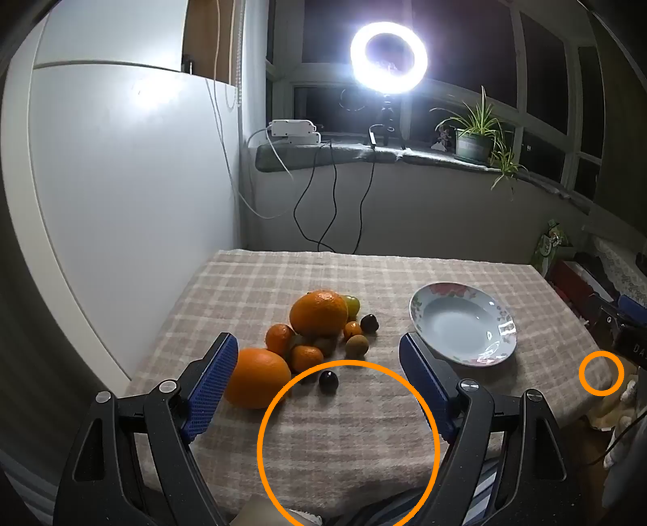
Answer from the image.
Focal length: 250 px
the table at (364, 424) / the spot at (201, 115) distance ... 23.6 inches.
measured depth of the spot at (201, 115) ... 16.1 inches.
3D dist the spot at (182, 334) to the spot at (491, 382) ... 17.1 inches.
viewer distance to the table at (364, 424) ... 8.6 inches.
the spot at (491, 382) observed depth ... 9.6 inches.
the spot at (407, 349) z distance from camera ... 4.0 inches.
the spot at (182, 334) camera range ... 12.4 inches.
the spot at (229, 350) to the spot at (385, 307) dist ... 12.3 inches.
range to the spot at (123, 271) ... 10.1 inches.
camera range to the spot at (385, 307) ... 15.0 inches.
